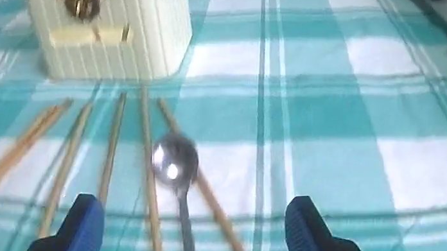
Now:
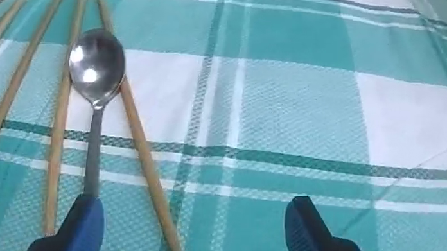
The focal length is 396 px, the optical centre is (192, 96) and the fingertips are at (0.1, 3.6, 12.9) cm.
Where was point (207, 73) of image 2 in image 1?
[261, 157]
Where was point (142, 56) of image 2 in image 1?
[208, 150]
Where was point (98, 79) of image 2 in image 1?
[179, 174]
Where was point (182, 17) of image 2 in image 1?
[233, 111]
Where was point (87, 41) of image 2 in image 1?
[165, 145]
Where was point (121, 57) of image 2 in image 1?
[194, 155]
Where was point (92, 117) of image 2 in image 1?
[178, 203]
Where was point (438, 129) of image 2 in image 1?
out of view
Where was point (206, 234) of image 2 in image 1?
out of view
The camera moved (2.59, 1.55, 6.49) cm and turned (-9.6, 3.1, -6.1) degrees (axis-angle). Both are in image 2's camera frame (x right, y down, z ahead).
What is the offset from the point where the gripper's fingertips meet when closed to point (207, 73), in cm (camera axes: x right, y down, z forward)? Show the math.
Match in image 1: (261, 157)
Lens distortion: too large to triangulate
Depth ≈ 24.8 cm
Right of the camera = (x − centre x) × depth / focal length = (207 − 192) × 24.8 / 396 = 0.9 cm
Down from the camera = (y − centre y) × depth / focal length = (73 − 96) × 24.8 / 396 = -1.4 cm
Offset = (right, down, depth) − fingertips = (0.9, -1.4, 24.8) − (0.1, 3.6, 12.9) = (0.8, -5.0, 11.9) cm
Would closing now pinch that exact spot? no
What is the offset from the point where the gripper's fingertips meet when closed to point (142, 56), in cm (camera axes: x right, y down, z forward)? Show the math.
Match in image 1: (208, 150)
Lens distortion: small
With the camera's turn undone = (208, 150) rotated by (9.6, -3.1, 6.1) degrees = (184, 84)
Shift in x = 184 − 142 = 42 px
Pixels from centre = 184 − 192 = -8 px
Depth = (focal length × move right − pixels from centre × move ahead) / shift = (396 × 2.59 − (-8) × 6.49) / 42 = (1025.64 − (-51.92)) / 42 = 1077.56 / 42 = 25.7 cm
Right of the camera = (x − centre x) × depth / focal length = (142 − 192) × 25.7 / 396 = -3.2 cm
Down from the camera = (y − centre y) × depth / focal length = (56 − 96) × 25.7 / 396 = -2.6 cm
Offset = (right, down, depth) − fingertips = (-3.2, -2.6, 25.7) − (0.1, 3.6, 12.9) = (-3.3, -6.2, 12.8) cm
Would closing now pinch that exact spot? no
